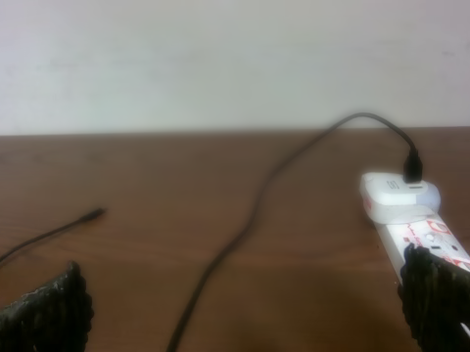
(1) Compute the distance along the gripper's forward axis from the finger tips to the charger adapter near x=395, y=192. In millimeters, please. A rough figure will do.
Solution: approximately 212 millimetres
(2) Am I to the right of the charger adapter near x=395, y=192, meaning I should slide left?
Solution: no
